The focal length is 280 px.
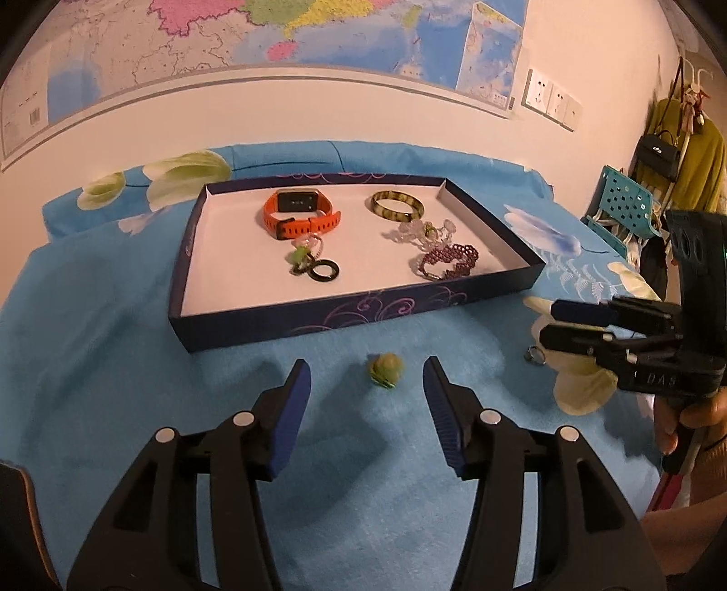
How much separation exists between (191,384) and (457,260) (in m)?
0.23

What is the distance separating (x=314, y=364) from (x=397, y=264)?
0.379ft

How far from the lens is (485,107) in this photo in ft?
1.28

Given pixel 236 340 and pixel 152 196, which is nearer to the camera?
pixel 236 340

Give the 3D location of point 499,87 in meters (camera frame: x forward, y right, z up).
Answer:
(0.364, 0.245, 0.376)

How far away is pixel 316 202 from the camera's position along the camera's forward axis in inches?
10.47

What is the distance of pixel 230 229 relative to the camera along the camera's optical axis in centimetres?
23.4

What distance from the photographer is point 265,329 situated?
152mm

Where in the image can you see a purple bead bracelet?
(448,261)

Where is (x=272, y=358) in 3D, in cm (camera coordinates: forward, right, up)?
(15.3, -5.4, -3.8)

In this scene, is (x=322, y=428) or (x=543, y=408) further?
(x=543, y=408)

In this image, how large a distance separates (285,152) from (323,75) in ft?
0.40

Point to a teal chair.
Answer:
(625,204)

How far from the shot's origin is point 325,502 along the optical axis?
101mm

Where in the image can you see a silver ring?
(535, 355)

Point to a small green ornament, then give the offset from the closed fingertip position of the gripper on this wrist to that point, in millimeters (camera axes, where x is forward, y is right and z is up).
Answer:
(386, 369), offset (22, 12, -8)

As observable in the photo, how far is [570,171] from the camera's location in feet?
1.94

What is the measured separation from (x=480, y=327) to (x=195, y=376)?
194 millimetres

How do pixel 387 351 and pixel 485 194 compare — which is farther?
pixel 485 194

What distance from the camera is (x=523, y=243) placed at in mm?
244

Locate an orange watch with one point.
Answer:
(299, 213)

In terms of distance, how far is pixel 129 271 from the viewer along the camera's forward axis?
0.17m

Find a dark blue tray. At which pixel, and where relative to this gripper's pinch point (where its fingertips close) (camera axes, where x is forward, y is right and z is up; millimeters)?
(355,313), offset (39, -6, 23)
